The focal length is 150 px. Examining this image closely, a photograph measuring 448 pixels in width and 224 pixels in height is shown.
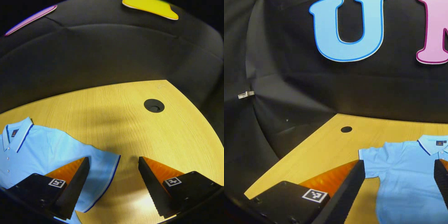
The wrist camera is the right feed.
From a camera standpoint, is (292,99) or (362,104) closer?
(362,104)

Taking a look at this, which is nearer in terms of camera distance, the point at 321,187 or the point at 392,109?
the point at 321,187

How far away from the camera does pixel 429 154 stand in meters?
0.383

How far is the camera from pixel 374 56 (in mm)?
469

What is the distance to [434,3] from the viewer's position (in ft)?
0.818

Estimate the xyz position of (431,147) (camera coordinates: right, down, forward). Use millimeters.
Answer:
(309, 151, 406)

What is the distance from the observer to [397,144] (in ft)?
1.571

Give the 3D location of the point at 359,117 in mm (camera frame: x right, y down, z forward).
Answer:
(115, 32, 726)

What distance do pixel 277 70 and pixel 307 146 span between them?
0.467 metres

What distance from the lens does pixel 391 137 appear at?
1.740ft

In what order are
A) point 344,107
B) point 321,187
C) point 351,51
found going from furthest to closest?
point 344,107, point 351,51, point 321,187

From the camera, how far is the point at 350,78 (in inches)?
22.97

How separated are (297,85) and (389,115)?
1.631ft

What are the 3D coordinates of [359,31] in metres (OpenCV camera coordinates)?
(0.055, -0.316, 0.441)

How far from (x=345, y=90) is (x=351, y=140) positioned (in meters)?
0.241

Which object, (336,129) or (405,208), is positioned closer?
(405,208)

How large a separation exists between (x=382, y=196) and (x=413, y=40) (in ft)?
1.760

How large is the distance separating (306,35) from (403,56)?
1.423ft

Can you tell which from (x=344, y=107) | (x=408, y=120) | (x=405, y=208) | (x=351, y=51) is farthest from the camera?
(x=344, y=107)

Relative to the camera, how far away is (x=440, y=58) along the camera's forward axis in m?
0.345

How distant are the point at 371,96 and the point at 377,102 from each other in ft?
0.132

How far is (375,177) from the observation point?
38.1 cm

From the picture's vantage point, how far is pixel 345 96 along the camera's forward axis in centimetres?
66.3
